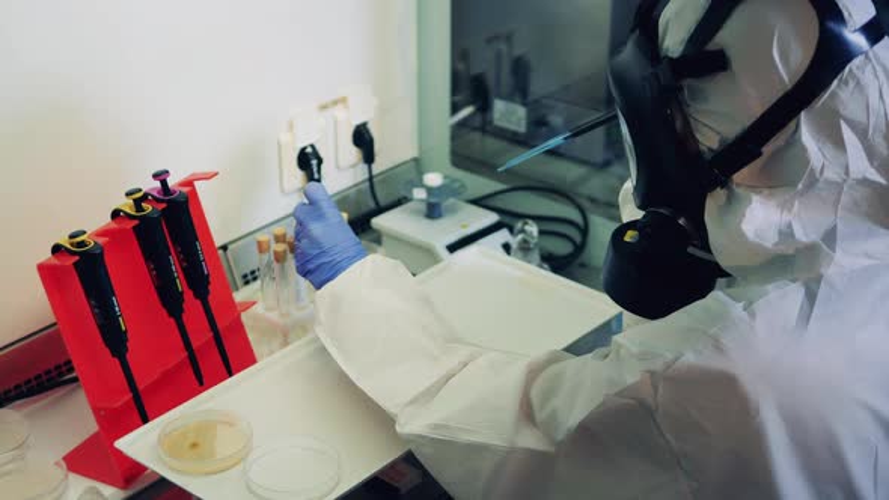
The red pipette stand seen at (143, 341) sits 126.9 centimetres from the camera.
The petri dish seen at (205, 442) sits 119.3 centimetres from the camera.
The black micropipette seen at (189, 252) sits 128.0 centimetres from the camera.
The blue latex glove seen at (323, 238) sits 134.5 centimetres from the camera.
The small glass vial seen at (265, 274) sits 147.3 centimetres from the camera.
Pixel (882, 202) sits 102.3 centimetres from the camera.
